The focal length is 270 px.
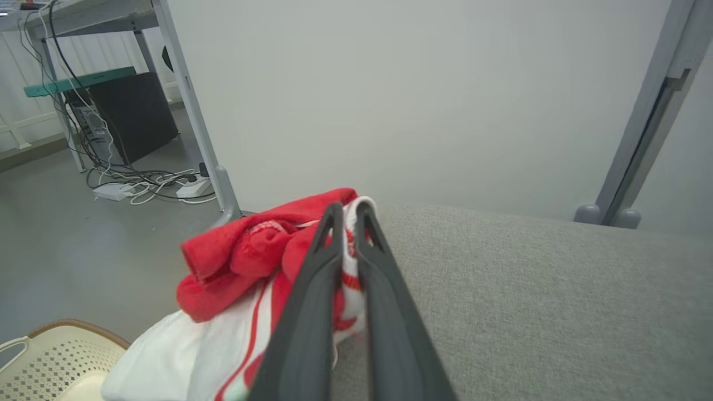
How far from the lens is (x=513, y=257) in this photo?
269 mm

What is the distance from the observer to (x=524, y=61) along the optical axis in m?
0.462

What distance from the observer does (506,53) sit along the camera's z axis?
18.36 inches

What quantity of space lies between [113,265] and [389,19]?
3.592 feet

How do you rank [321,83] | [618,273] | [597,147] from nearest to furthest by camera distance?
[618,273], [597,147], [321,83]

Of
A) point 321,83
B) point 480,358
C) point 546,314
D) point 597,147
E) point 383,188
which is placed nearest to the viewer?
point 480,358

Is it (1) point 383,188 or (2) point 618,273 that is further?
(1) point 383,188

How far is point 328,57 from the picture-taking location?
57.6cm

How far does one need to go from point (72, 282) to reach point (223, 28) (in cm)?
91.6

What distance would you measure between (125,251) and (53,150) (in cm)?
173.5

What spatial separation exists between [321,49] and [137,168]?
1504 millimetres

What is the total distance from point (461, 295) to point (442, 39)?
45.5 centimetres

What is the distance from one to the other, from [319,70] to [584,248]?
55.8 cm

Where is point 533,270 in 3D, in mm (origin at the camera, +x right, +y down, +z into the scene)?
(164, 71, 249)

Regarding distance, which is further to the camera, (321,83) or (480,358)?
(321,83)

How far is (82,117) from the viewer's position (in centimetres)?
138.4

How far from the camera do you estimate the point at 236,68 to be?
0.664m

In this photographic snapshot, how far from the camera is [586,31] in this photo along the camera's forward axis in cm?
41.2

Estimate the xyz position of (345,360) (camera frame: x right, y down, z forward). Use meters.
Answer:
(-0.007, 0.118, 0.193)

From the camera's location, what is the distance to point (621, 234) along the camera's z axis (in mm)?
290

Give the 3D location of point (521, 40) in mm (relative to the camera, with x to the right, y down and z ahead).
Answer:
(279, -258, 449)

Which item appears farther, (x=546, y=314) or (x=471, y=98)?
(x=471, y=98)

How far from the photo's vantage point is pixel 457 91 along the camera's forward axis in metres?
0.523
